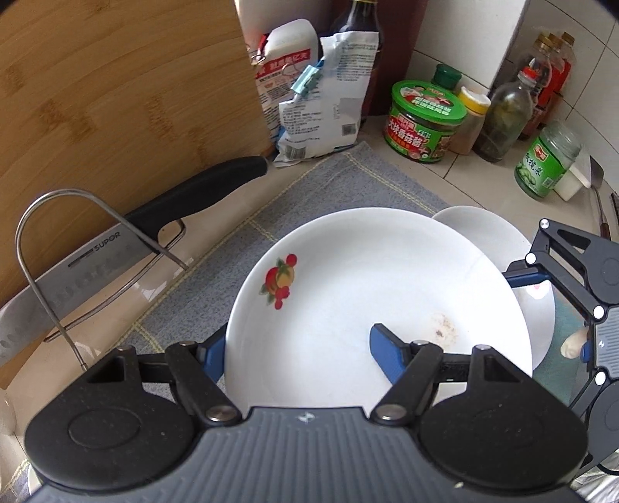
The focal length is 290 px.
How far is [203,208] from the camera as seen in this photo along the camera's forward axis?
0.216 m

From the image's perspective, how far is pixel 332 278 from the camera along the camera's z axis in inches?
6.56

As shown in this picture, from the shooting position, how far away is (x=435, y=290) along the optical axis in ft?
0.558

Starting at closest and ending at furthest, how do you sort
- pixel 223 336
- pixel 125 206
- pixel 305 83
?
pixel 223 336
pixel 125 206
pixel 305 83

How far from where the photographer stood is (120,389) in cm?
6.1

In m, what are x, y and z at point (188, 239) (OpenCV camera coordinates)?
(-0.116, -0.020, 0.266)

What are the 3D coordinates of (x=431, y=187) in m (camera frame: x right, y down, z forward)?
(0.156, -0.092, 0.332)

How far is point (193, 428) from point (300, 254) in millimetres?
114

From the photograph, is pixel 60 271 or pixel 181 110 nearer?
pixel 60 271

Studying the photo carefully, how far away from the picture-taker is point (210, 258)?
0.254 meters

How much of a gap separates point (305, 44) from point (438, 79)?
20.1 centimetres

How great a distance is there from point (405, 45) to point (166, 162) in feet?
1.163

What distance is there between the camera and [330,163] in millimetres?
321

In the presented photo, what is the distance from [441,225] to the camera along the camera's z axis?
16.4 cm

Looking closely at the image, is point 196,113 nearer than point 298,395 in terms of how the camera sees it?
No

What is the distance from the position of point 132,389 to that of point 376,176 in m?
0.323

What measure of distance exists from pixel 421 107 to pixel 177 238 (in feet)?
0.992

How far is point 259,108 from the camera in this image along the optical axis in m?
0.236

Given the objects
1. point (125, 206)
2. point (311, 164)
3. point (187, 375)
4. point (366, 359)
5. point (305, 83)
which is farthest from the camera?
point (311, 164)

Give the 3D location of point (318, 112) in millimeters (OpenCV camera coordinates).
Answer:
(12, -157, 280)

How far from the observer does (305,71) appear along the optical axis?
24.0 cm

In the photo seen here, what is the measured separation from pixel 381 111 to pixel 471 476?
1.475 ft

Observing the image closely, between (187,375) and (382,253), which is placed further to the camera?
(382,253)
